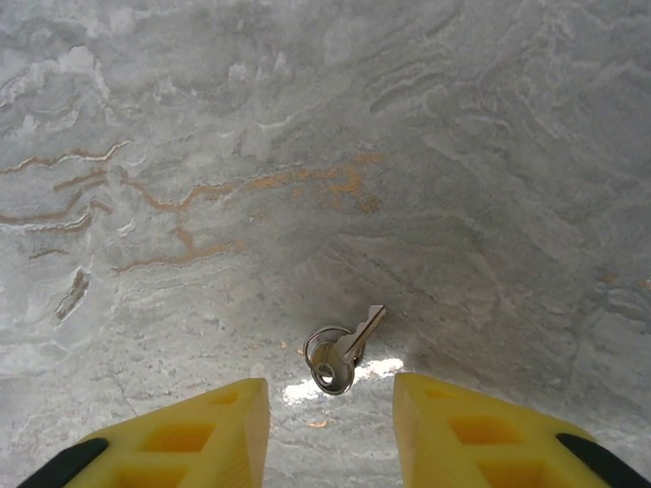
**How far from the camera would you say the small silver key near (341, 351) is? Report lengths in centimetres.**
~10.4 centimetres

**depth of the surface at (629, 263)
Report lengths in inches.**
~3.3 inches

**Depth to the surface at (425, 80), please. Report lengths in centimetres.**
~8.6 centimetres

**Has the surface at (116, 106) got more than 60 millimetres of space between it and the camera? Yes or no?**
Yes

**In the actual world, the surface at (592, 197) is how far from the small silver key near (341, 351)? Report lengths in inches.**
~2.7 inches

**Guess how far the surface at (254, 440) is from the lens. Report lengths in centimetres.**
~8.2 centimetres

